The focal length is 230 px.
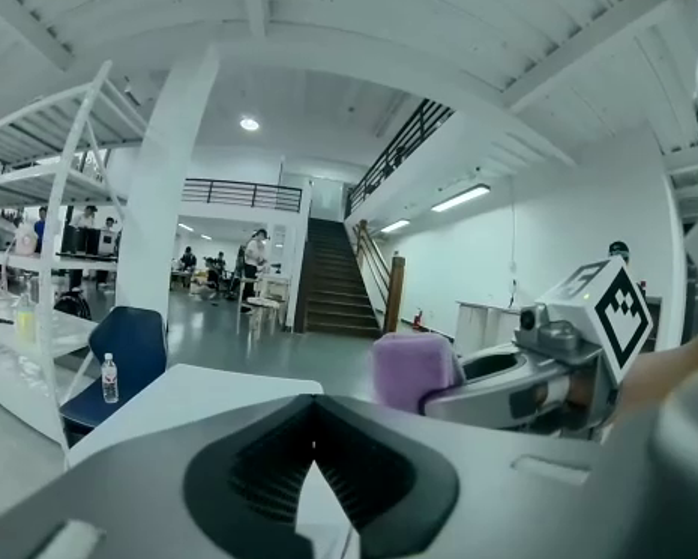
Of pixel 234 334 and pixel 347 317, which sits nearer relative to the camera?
pixel 234 334

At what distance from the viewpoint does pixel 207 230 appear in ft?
16.105

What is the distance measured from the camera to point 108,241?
262.3 centimetres

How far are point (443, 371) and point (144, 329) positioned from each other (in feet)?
4.102

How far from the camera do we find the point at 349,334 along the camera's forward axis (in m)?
3.193

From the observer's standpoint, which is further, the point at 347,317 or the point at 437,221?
the point at 437,221

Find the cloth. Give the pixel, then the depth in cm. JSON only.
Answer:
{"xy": [413, 370], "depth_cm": 15.5}

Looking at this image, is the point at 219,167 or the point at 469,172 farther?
the point at 219,167

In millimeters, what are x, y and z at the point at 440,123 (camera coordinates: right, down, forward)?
(1223, -1961, 2545)

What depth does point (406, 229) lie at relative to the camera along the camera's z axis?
479.9 centimetres

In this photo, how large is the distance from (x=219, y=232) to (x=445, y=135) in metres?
5.096

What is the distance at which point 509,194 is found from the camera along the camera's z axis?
2659mm

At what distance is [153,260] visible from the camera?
0.952 meters

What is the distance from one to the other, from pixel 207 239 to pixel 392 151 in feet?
15.255

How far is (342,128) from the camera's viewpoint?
5158 millimetres

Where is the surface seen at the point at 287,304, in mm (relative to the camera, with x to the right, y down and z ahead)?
(-830, 339, 2980)

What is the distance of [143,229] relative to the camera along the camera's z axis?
0.887 m

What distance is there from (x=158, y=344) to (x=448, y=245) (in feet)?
12.943
